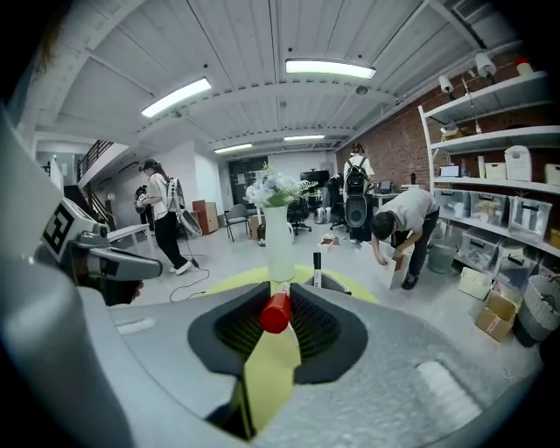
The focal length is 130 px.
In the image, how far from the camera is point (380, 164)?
2655 mm

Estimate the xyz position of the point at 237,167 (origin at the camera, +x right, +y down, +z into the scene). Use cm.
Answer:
(-156.6, -196.1, 448.3)

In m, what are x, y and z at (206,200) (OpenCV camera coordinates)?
(-2.306, -0.654, 3.808)

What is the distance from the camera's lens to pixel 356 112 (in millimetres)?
2483

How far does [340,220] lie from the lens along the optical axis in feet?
9.694

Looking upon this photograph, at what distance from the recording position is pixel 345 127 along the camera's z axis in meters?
3.359

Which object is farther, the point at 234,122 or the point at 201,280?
the point at 234,122

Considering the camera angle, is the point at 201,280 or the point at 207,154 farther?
the point at 207,154

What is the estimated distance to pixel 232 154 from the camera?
14.300 feet

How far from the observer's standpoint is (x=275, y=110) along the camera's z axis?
2491 mm

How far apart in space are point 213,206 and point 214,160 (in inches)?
69.47

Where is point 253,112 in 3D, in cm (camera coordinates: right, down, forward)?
(-62.2, -247.0, 247.0)

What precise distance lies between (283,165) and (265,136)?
132.8 cm

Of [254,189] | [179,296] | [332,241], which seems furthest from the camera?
[332,241]

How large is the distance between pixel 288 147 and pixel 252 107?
7.571 feet

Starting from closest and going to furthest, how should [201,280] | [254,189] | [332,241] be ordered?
[254,189] → [201,280] → [332,241]

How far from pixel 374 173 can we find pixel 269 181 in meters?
3.735

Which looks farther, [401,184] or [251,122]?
[251,122]

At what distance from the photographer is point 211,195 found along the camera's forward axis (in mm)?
4049

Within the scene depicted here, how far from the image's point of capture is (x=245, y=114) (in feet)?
8.085

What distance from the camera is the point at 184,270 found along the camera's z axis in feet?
5.198

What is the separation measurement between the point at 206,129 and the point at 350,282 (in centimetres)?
414.2

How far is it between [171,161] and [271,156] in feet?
10.914
